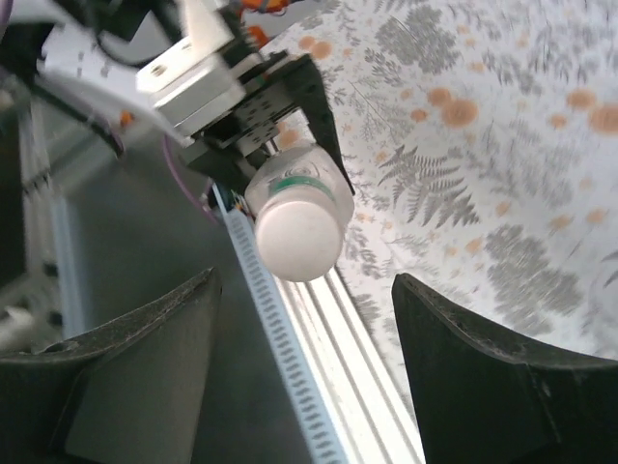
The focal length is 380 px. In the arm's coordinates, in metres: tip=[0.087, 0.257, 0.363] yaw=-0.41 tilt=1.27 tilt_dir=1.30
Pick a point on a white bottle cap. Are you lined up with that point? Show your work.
White bottle cap: pixel (300, 240)
Going straight down, the gripper lands at: (427, 345)
Offset right in the image ≈ -0.006 m
Offset up in the image ≈ 0.019 m
Image right, in the arm's axes = (cos(yaw), sin(yaw)) = (cos(-0.41), sin(-0.41)) = (0.917, -0.399)
Image up, in the arm's axes = (-sin(yaw), cos(yaw)) = (0.399, 0.917)
Move = offset right × image right + offset up × image up = -0.006 × (0.917, -0.399) + 0.019 × (0.399, 0.917) = (0.002, 0.020) m
Goal = tip + move = (0.087, 0.257) + (0.002, 0.020) = (0.089, 0.277) m
Length of the move = √(0.002² + 0.020²) = 0.02010 m
Lined up (within 0.02 m)? 0.02010 ≥ 0.02, so no
